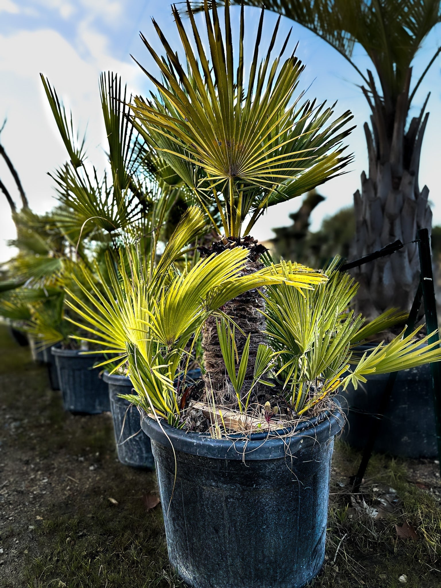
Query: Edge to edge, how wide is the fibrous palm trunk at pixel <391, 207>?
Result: roughly 32.5 centimetres
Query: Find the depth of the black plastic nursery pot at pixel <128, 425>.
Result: roughly 212.1 centimetres
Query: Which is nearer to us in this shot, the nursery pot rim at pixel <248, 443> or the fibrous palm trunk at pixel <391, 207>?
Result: the nursery pot rim
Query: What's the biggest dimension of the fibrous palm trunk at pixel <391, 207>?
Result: roughly 102.2 centimetres
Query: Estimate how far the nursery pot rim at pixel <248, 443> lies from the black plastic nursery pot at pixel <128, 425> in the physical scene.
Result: roughly 94.0 centimetres
